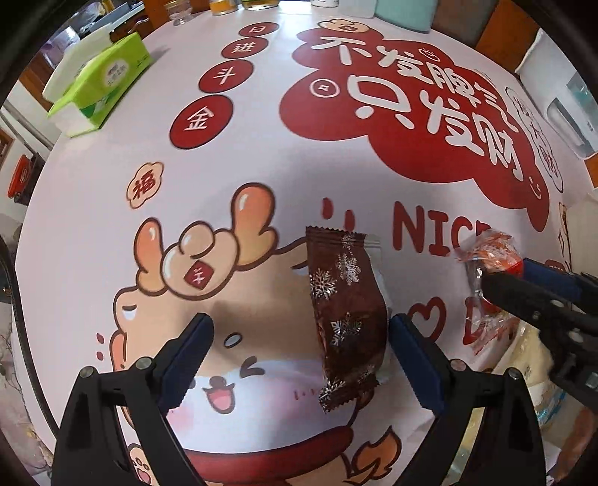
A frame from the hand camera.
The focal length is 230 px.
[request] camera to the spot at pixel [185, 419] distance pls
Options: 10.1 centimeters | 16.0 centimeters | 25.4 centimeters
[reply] 10.1 centimeters
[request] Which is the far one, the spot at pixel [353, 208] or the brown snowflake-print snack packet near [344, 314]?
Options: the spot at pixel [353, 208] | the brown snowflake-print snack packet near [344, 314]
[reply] the spot at pixel [353, 208]
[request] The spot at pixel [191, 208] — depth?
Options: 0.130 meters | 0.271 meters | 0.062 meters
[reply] 0.130 meters
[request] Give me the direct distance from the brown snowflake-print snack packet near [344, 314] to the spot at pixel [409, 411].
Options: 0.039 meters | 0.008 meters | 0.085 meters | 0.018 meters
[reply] 0.085 meters
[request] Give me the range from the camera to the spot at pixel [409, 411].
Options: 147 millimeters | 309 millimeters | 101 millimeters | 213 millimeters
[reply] 101 millimeters
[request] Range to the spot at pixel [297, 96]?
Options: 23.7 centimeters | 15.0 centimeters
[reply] 15.0 centimeters
